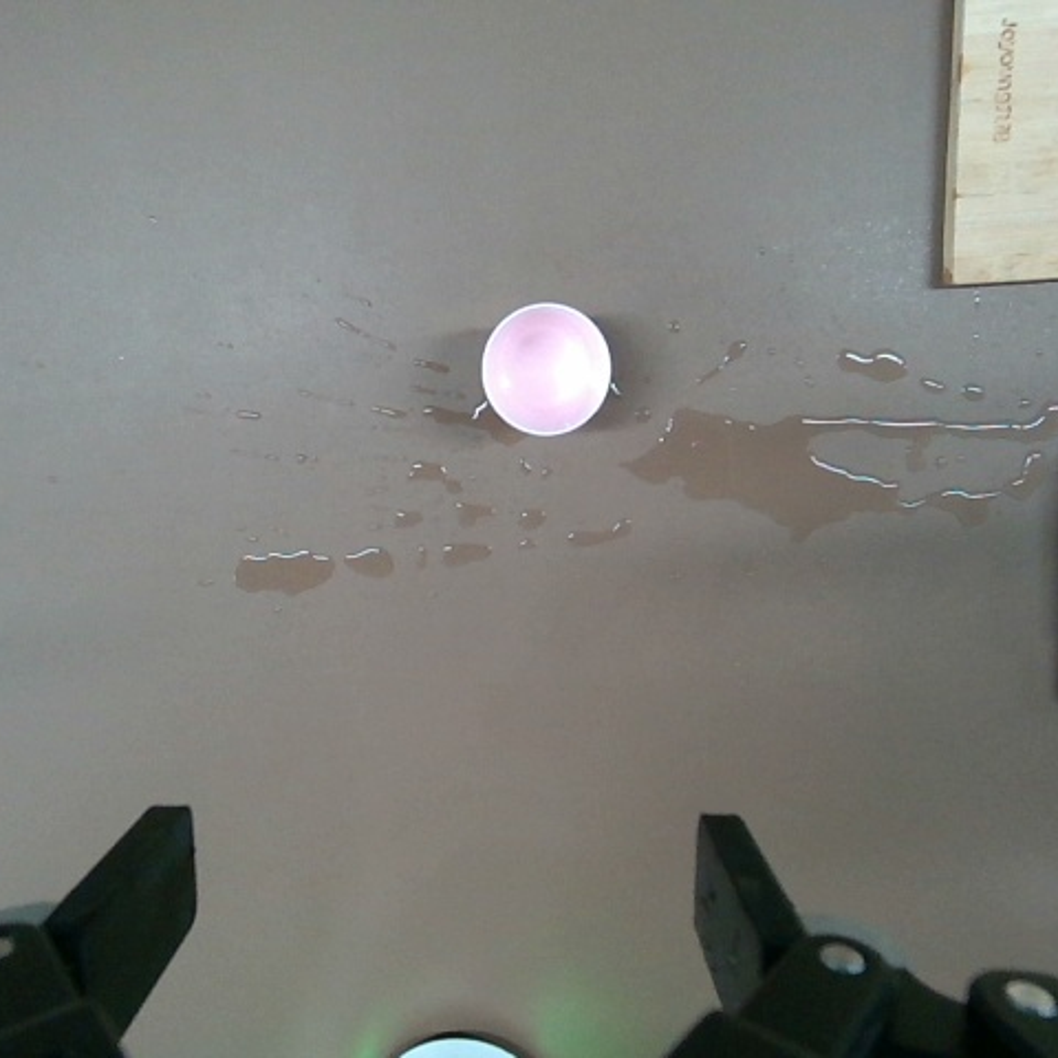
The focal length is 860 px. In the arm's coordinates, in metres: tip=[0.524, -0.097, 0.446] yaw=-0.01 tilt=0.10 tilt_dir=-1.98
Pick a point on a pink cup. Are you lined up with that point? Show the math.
Pink cup: at (545, 358)
Where the gripper would land: (511, 510)
Gap right in the picture ≈ 0.024 m
Gap up in the picture ≈ 0.104 m
Picture right, in the arm's axes = (cos(yaw), sin(yaw)) = (cos(-0.01), sin(-0.01)) = (1.000, -0.010)
Picture up, in the arm's axes = (-sin(yaw), cos(yaw)) = (0.010, 1.000)
Move = gap right * picture right + gap up * picture up = 0.024 * (1.000, -0.010) + 0.104 * (0.010, 1.000) = (0.025, 0.104) m
Goal = tip + move = (0.524, -0.097) + (0.025, 0.104) = (0.549, 0.007) m
Length of the move = sqrt(0.025^2 + 0.104^2) = 0.107 m
Lined up (within 0.02 m)? 0.107 >= 0.02, so no
